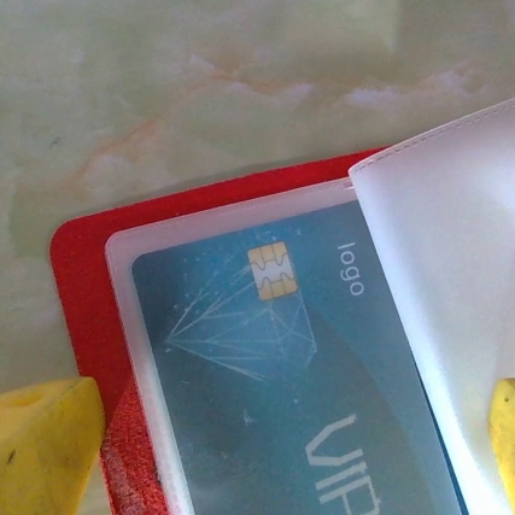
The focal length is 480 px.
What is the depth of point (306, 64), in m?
0.120
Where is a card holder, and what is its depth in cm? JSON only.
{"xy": [474, 212], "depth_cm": 9.9}
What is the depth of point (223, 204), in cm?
10.8
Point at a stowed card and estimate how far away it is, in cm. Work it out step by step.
Position in the image: (284, 401)
Endpoints: (145, 408), (407, 344)
Size in the image = sqrt((407 - 145)^2 + (408 - 344)^2) = 270 px
Physical size: about 5.7 cm
Depth = focal length * physical size / size in the image = 480 * 5.7 / 270 = 10.1 cm
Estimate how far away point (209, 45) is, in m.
0.115
